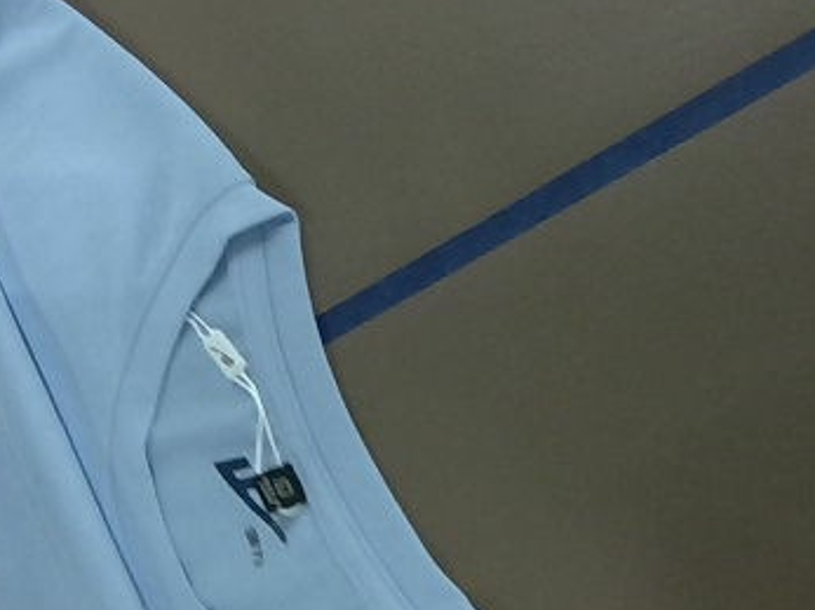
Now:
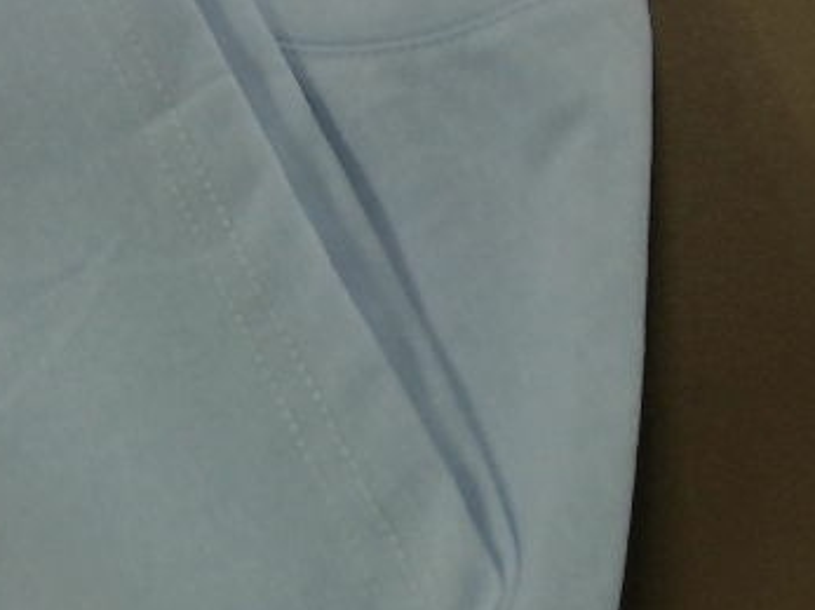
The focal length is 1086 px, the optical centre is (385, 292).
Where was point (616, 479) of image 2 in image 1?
out of view
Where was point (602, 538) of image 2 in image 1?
out of view
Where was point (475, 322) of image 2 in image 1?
out of view
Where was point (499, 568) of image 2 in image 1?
out of view
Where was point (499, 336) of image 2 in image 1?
out of view
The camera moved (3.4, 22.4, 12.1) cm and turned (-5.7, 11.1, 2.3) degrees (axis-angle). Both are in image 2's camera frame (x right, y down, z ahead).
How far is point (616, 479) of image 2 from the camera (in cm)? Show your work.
In image 1: out of view, so can't triangulate
Depth ≈ 17.7 cm
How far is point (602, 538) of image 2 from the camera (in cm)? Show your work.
In image 1: out of view, so can't triangulate
Depth ≈ 17.2 cm
